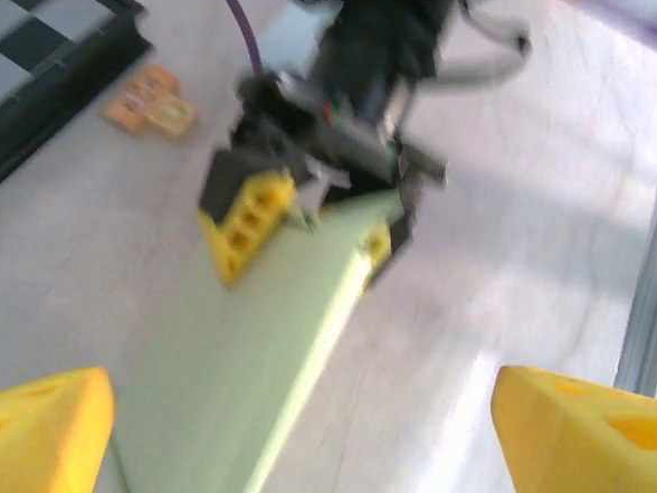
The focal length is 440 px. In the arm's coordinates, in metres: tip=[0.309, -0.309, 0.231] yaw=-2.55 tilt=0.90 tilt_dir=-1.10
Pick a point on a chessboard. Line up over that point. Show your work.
Chessboard: pixel (3, 57)
Where the gripper would land: (271, 408)
Offset right in the picture ≈ -0.187 m
Offset up in the picture ≈ 0.233 m
Picture right, in the arm's axes = (cos(yaw), sin(yaw)) = (cos(-2.55), sin(-2.55)) = (-0.830, -0.558)
Picture up, in the arm's axes = (-sin(yaw), cos(yaw)) = (0.558, -0.830)
Move = offset right × picture right + offset up × picture up = -0.187 × (-0.830, -0.558) + 0.233 × (0.558, -0.830) = (0.285, -0.089) m
Goal = tip + move = (0.309, -0.309) + (0.285, -0.089) = (0.594, -0.398) m
Length of the move = √(0.285² + (-0.089)²) = 0.299 m
Lined up already (within 0.02 m)? 0.299 ≥ 0.02, so no
